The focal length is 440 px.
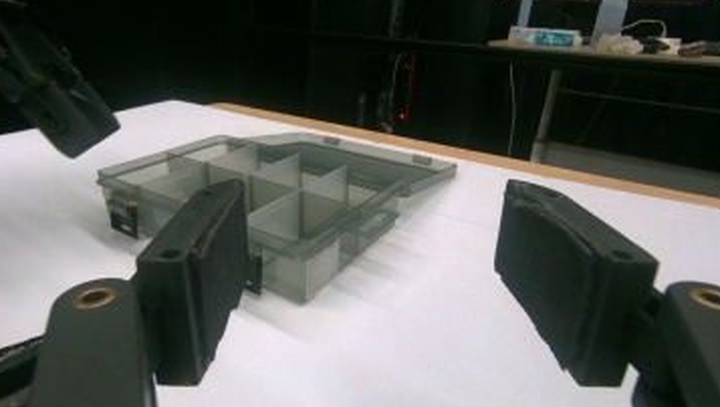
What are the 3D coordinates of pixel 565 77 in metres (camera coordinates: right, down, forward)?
(0.769, -0.473, 1.671)

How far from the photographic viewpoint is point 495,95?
1.776 meters

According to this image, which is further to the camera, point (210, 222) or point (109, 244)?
point (109, 244)

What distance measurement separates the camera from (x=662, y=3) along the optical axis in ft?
5.113

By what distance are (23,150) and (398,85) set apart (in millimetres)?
1802

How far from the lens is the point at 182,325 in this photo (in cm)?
7.2

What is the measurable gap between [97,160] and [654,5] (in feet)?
6.043

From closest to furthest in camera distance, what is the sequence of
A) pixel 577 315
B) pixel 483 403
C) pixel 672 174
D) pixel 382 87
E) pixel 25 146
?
pixel 577 315, pixel 483 403, pixel 25 146, pixel 672 174, pixel 382 87

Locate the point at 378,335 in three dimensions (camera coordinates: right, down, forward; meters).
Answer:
(0.009, 0.070, 0.235)

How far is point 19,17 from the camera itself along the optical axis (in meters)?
0.258

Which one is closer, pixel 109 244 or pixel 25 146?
pixel 109 244

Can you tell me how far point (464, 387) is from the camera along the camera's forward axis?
0.206m

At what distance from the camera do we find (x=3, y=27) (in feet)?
0.733

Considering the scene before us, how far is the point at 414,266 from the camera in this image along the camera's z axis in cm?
29.7

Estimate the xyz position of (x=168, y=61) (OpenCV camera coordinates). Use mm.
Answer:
(-667, -496, 1485)

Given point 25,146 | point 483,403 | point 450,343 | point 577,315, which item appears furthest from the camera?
point 25,146

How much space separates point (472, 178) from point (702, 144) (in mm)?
1510

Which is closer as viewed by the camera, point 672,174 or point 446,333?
point 446,333

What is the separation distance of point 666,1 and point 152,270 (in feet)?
6.485

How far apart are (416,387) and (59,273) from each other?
230 mm

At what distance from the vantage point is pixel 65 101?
0.245 m

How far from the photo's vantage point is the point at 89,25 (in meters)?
1.211

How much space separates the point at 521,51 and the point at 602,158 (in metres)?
0.664
